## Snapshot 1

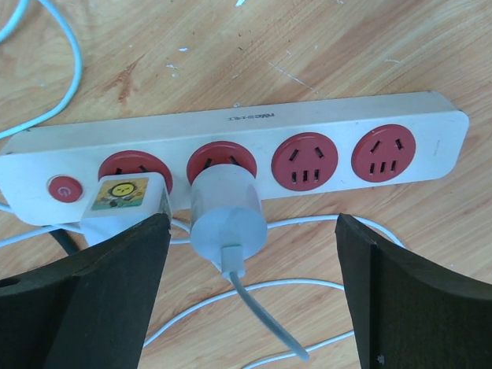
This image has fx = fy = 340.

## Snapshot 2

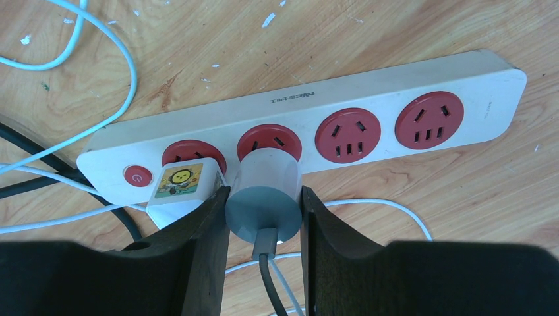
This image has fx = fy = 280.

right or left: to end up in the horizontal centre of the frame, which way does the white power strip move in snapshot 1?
right
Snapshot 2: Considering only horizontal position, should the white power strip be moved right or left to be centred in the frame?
left
